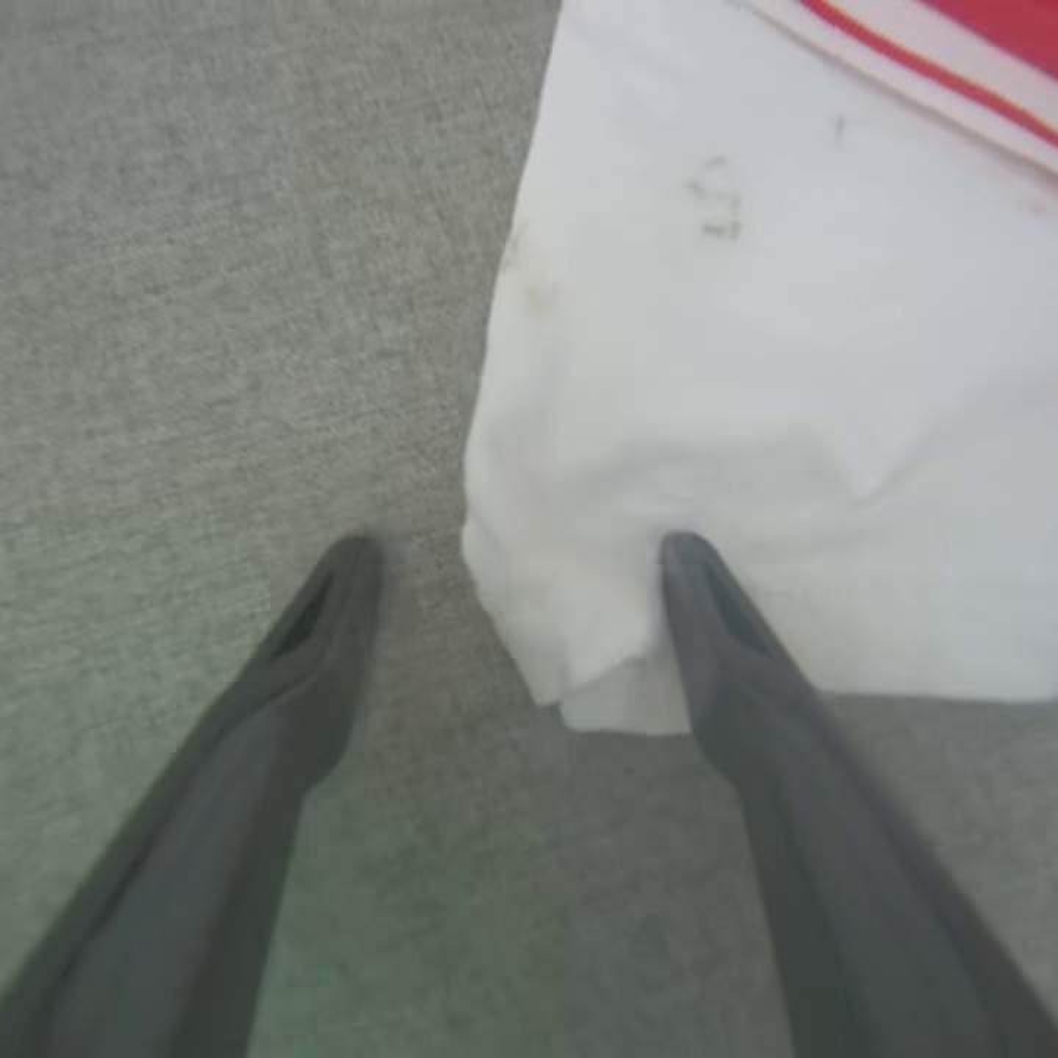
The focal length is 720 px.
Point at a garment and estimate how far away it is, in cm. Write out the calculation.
Location: (876, 354)
Edge pixels: (977, 108), (977, 697)
Span in the image = 697 - 108 = 589 px
Real span ≈ 8.8 cm
Depth = focal length × real span / span in the image = 720 × 8.8 / 589 = 10.8 cm
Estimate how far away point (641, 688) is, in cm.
9.7
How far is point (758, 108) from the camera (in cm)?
10.8
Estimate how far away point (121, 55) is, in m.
0.110
